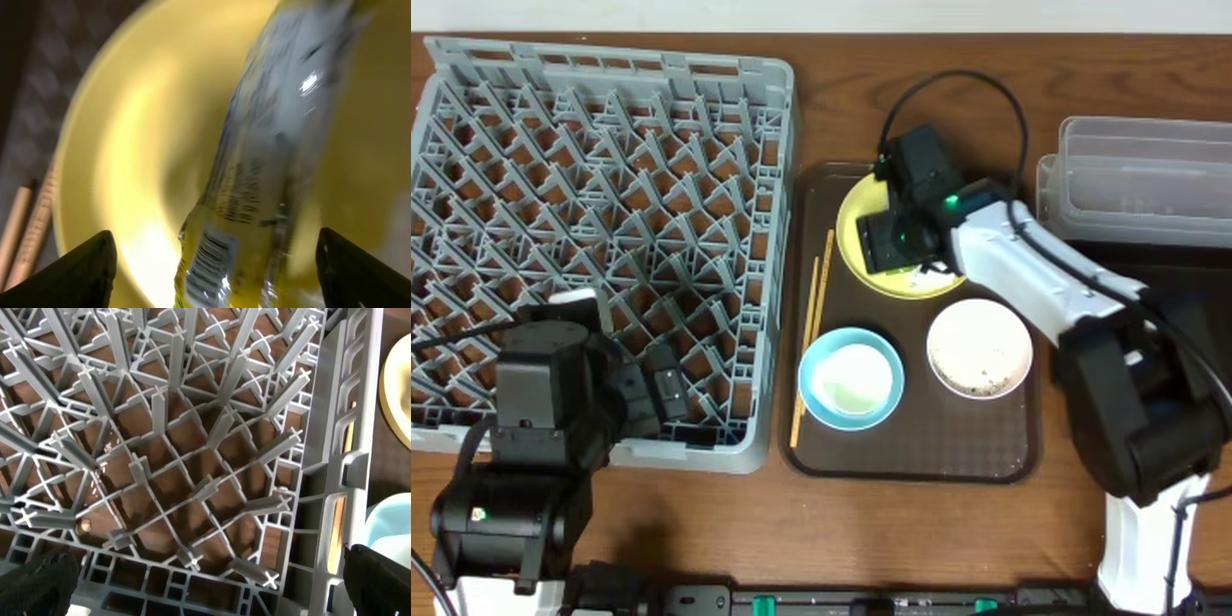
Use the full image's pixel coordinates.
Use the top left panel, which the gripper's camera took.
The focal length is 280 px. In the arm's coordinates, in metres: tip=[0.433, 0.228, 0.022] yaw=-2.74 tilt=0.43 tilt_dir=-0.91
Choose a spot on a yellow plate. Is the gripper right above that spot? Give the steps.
Yellow plate: pixel (129, 171)
Going straight down, the gripper lands at: (209, 254)
Offset right in the picture ~ -0.039 m
Offset up in the picture ~ 0.026 m
Picture right, in the arm's axes = (cos(yaw), sin(yaw)) = (cos(-2.74), sin(-2.74)) = (-0.920, -0.391)
Picture up, in the arm's axes = (-sin(yaw), cos(yaw)) = (0.391, -0.920)
Move = offset right * picture right + offset up * picture up = -0.039 * (-0.920, -0.391) + 0.026 * (0.391, -0.920) = (0.046, -0.009) m
Target = tip + move = (0.433, 0.228) + (0.046, -0.009) = (0.479, 0.219) m
Distance to move = sqrt(0.046**2 + (-0.009)**2) = 0.047 m
Lined up (within 0.02 m)? 0.047 >= 0.02, so no
